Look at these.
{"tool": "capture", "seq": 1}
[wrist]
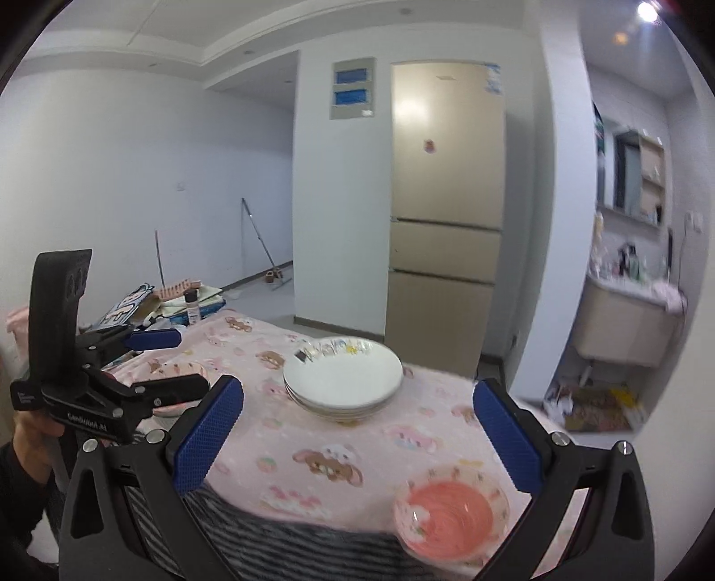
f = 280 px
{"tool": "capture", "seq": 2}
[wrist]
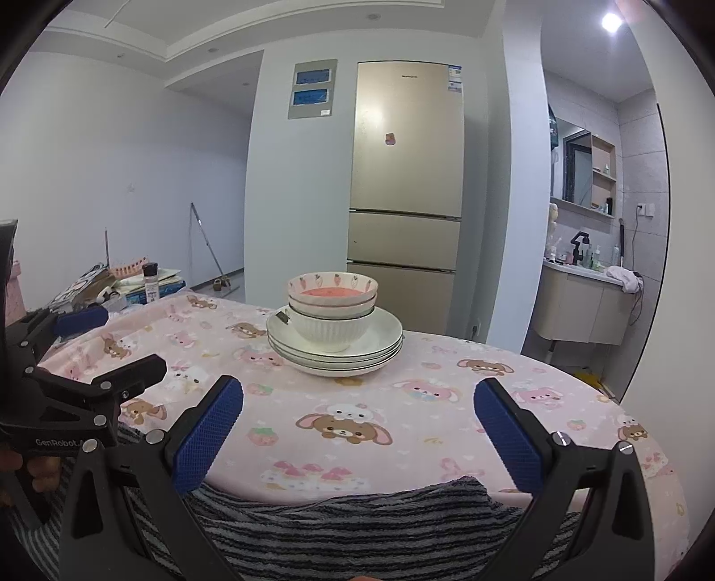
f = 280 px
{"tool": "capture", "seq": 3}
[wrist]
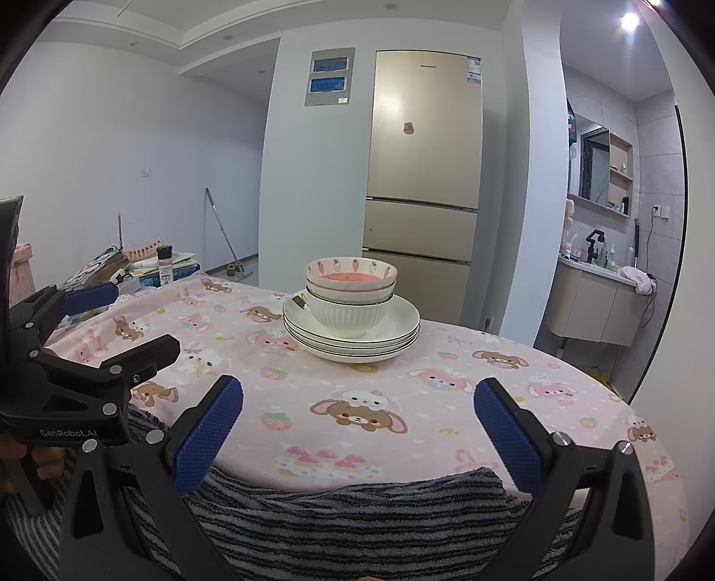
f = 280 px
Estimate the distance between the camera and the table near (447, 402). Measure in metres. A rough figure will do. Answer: 0.3 meters
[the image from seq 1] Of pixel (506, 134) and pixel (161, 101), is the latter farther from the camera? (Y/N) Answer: Y
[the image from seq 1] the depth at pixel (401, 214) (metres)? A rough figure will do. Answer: 1.2 meters
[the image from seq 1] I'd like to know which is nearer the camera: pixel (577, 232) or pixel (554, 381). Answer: Pixel (577, 232)
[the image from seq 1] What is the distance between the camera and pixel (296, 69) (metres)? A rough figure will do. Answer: 2.0 meters
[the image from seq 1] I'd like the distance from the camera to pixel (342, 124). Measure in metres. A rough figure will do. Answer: 1.7 meters
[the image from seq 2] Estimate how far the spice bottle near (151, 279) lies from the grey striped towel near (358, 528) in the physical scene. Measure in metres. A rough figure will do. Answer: 0.6 meters
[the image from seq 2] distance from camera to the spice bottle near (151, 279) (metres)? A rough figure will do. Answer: 0.5 meters
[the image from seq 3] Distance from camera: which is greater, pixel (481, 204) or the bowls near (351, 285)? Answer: Pixel (481, 204)
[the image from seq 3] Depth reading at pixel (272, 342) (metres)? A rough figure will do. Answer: 0.4 meters
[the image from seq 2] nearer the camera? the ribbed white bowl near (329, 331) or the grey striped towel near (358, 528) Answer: The grey striped towel
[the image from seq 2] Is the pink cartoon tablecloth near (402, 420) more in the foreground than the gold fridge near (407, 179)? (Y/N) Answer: Y
